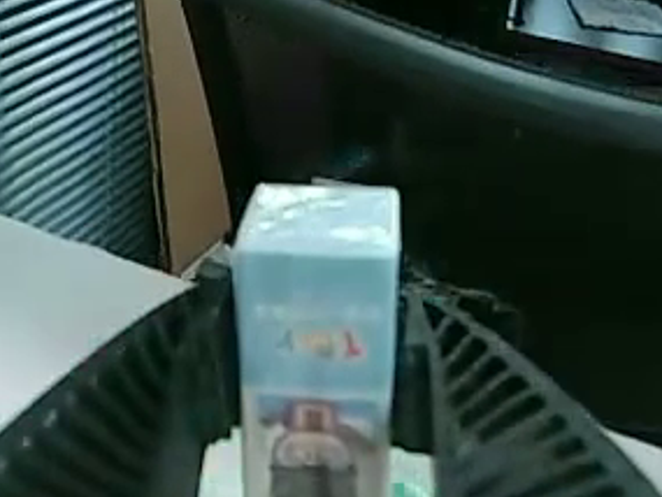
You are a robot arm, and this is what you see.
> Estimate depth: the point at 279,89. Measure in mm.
627 mm from the camera.
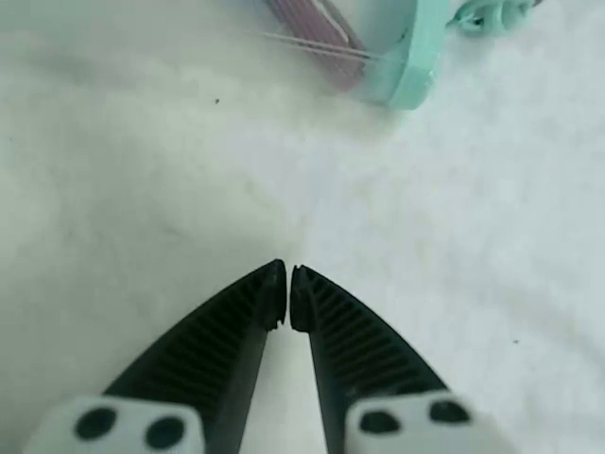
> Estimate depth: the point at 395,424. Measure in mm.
78 mm from the camera.
